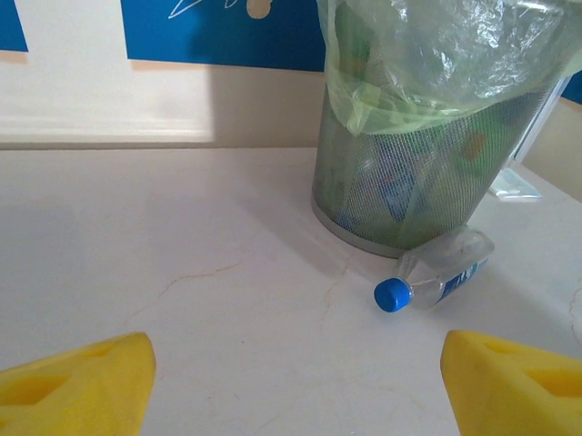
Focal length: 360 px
What gripper opening do I need for the blue cap seen at (x=392, y=295) (m)? Format: JSON
Answer:
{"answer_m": 0.034}
What is the distance between the camera and the blue cap seen at (x=392, y=295) (m)? Format: JSON
Answer:
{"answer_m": 0.333}
